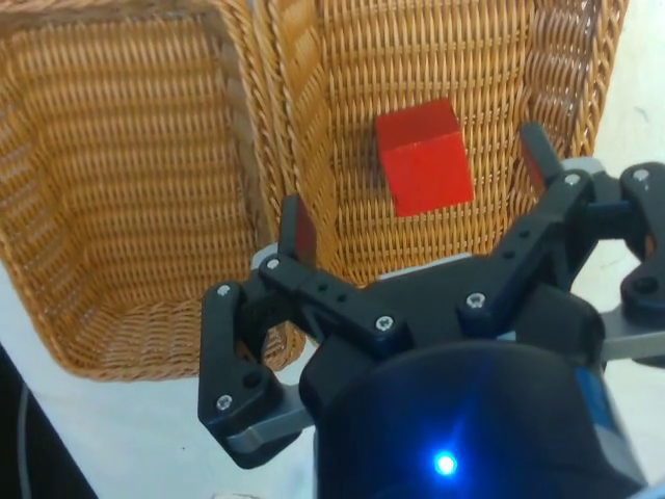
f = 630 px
**Of the point at column 500, row 115 and the point at column 73, row 481, which sits deeper in the scene?**
the point at column 73, row 481

**So how far away from us is the red cube at pixel column 425, row 158 in this picture?**
~0.383 m

**1.1 m — is the point at column 83, row 146 closer than that to the camera? (Y/N)**
Y

**Is the point at column 88, row 264 farther from the camera than the point at column 526, row 119? (Y/N)**
Y

**Compute the depth of the point at column 109, row 391 in camera coordinates.**
~0.610 m

**Tell me how far into the scene the point at column 181, row 241 sits, measured from the camera.**
~0.488 m

**The red cube at pixel column 425, row 158 is how far from the point at column 83, row 146?**
~0.234 m

